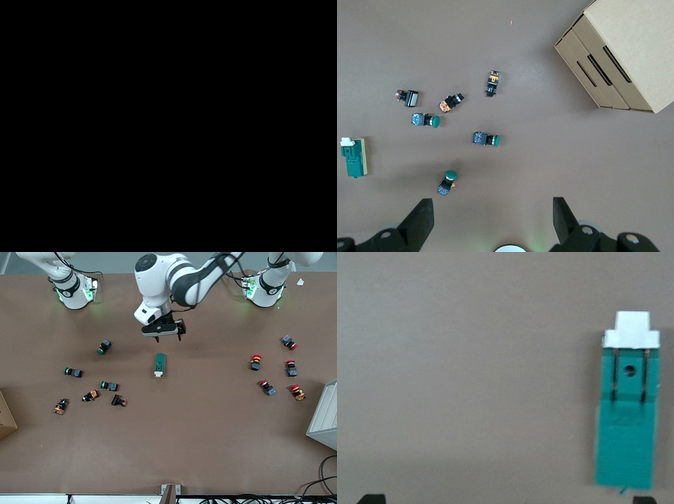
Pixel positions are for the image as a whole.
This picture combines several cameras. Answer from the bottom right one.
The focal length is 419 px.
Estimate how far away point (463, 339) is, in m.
0.379
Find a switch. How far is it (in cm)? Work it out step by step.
Position in the image: (629, 411)
Opposite edges: (621, 489), (634, 312)
Size in pixels = √((634 − 621)² + (489 − 312)²) = 177 px
Physical size ≈ 13.5 cm
Depth = focal length × physical size / size in pixels = 419 × 13.5 / 177 = 32.0 cm
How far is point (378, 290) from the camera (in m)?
0.395
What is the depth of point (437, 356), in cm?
38.2
